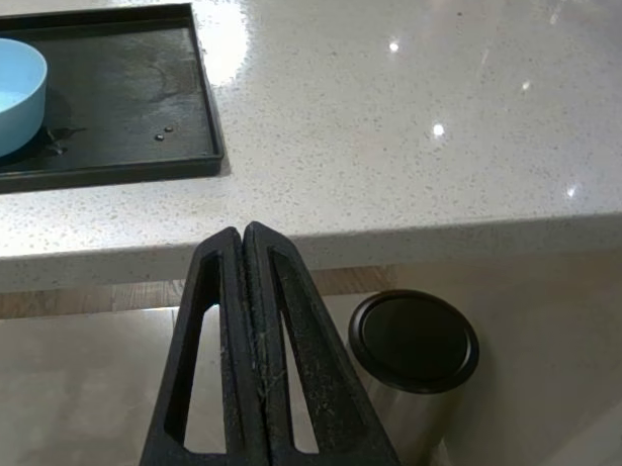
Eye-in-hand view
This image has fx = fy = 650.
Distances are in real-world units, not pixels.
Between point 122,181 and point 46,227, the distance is 6.8 cm.
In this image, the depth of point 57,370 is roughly 128.6 cm.
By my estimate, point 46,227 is 43.1 cm from the camera.
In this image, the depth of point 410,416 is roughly 105.9 cm.
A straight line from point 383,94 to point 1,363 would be 106.8 cm long.
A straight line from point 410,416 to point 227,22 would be 68.7 cm long.
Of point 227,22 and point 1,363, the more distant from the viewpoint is point 1,363.
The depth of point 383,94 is 59.0 cm.
